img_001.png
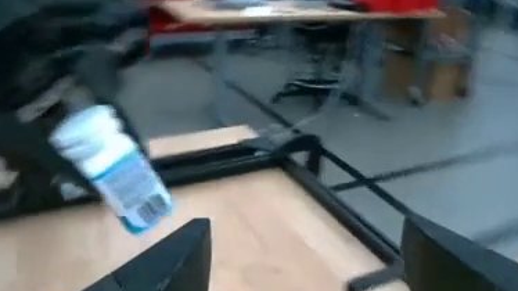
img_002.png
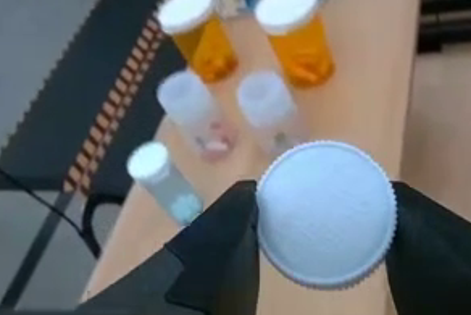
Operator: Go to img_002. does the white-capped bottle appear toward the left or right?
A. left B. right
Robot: B
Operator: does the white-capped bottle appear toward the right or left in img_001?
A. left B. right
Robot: A
